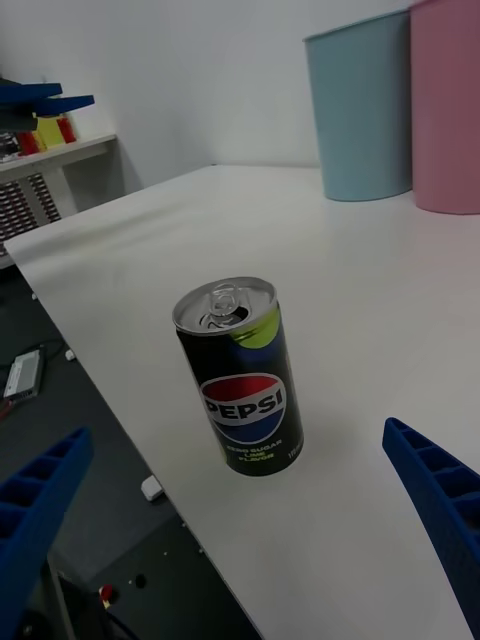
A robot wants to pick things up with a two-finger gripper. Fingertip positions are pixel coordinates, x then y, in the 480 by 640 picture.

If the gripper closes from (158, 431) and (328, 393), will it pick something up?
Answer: No

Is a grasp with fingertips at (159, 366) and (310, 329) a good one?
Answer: Yes

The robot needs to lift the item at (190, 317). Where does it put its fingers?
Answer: [[168, 369], [303, 332]]

